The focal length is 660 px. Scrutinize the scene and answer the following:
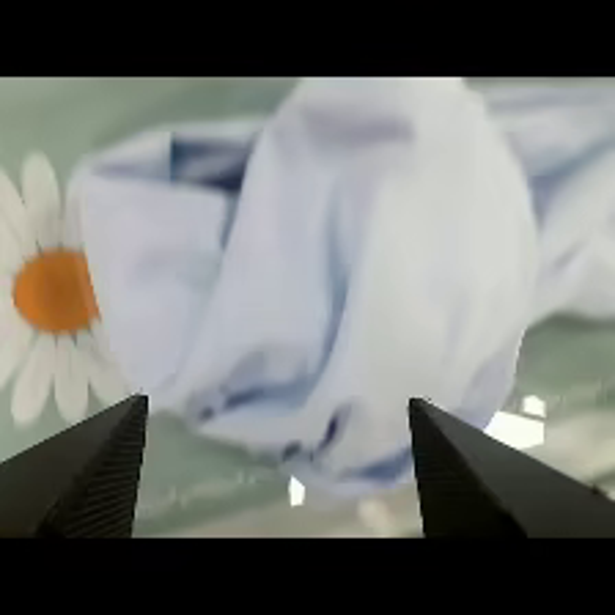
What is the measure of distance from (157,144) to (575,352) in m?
0.285

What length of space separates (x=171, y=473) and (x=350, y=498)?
10.4 centimetres

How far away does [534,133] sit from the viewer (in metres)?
0.369

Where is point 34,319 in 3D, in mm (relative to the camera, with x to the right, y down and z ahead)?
(-106, 1, 277)

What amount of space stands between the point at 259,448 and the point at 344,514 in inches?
2.75

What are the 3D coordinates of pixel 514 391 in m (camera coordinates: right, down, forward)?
(0.137, 0.044, 0.397)

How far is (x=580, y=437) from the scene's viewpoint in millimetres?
430

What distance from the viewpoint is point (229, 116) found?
0.979ft

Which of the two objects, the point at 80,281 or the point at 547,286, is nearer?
the point at 80,281

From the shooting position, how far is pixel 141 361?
0.297 m

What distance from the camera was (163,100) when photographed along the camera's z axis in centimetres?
28.6

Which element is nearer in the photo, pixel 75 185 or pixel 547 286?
pixel 75 185

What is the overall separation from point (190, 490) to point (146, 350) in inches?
3.03

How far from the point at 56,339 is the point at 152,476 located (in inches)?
3.22

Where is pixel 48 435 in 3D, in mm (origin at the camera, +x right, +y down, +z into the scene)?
(-105, 52, 291)

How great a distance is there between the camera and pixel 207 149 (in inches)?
11.64

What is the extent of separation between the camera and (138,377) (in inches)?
11.72

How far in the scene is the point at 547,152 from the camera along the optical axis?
0.375 m

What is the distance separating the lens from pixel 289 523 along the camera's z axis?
35.0 cm

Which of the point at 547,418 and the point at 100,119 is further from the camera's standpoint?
the point at 547,418
